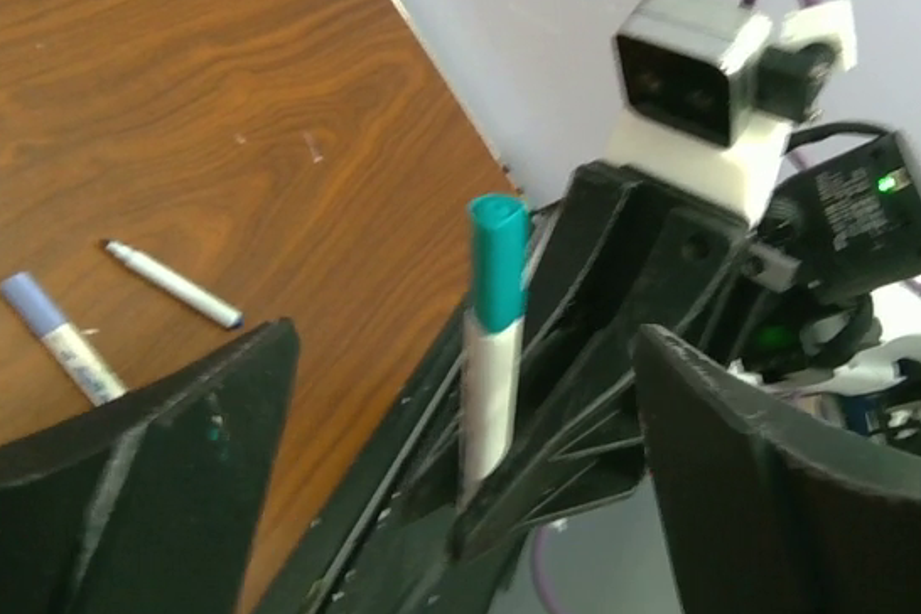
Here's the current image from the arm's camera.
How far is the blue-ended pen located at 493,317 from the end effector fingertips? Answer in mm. The blue-ended pen located at 493,317 is 8 mm away.
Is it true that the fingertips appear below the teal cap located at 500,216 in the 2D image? Yes.
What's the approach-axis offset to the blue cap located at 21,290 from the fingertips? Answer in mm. Around 100 mm to go.
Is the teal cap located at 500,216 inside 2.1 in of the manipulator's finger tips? Yes
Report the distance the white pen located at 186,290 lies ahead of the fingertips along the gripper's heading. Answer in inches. 5.4 in from the fingertips.
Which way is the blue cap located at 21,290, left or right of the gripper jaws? Looks like left.
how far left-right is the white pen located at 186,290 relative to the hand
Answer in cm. It comes to 16.4 cm left.
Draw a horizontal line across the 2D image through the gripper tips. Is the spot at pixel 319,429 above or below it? In the 2D image, the spot at pixel 319,429 is below the gripper tips.
